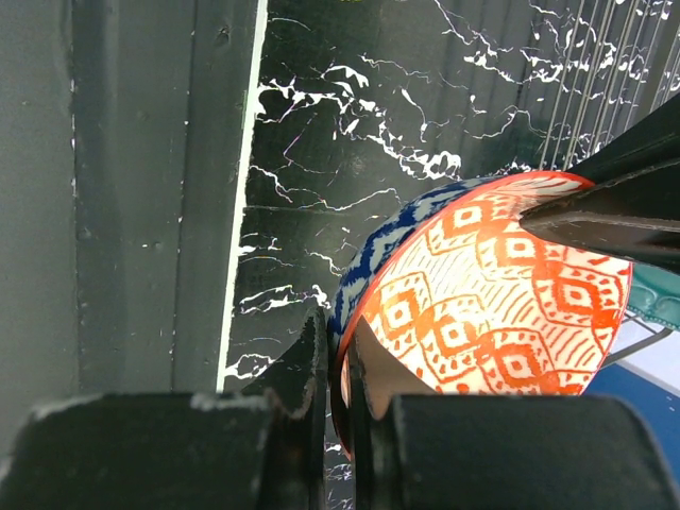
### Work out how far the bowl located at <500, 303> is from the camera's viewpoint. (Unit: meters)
Roughly 0.171 meters.

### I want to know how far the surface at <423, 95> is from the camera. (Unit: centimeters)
Roughly 33.9 centimeters.

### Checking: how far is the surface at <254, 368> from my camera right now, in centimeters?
Roughly 35.3 centimeters.

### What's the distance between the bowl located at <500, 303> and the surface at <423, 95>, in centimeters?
Roughly 22.7 centimeters.

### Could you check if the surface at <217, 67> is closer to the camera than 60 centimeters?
Yes.

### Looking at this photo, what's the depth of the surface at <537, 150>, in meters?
Roughly 0.438 meters.

